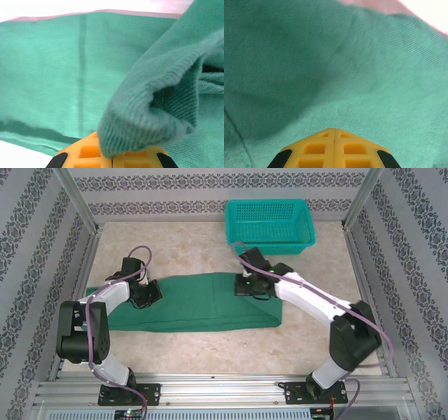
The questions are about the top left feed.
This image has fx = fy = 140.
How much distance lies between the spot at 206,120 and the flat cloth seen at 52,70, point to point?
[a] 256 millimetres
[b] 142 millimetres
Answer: a
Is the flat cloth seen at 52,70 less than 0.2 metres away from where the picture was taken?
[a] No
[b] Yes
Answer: a
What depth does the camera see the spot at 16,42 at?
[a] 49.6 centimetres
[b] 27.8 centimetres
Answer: b
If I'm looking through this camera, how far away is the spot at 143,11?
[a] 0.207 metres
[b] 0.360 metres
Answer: a
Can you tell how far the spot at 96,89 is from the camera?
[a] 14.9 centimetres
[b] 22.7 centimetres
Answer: b
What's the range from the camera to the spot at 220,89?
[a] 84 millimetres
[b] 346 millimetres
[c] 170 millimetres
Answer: c
